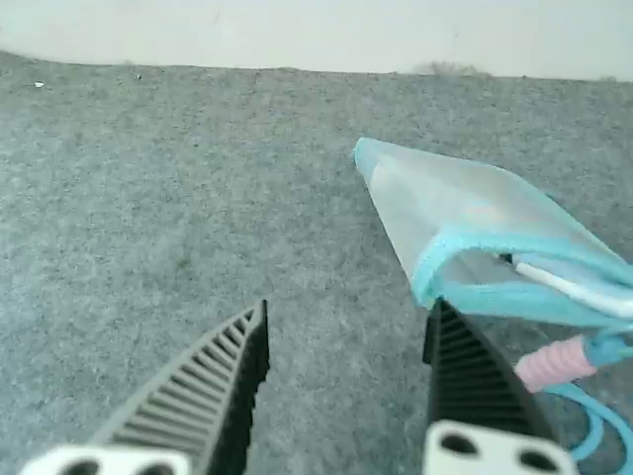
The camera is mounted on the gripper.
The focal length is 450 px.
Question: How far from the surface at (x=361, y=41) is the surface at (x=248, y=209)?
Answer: About 7.4 in

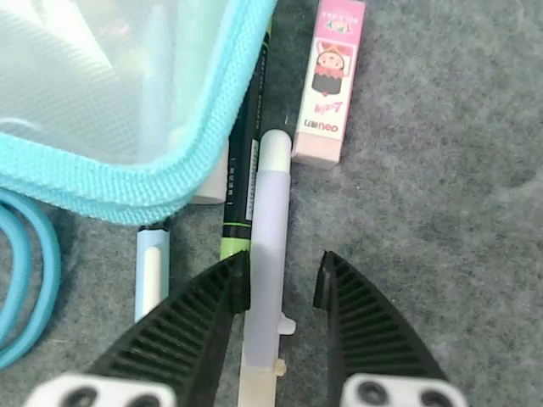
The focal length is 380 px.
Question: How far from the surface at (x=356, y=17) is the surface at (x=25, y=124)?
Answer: About 4.7 in

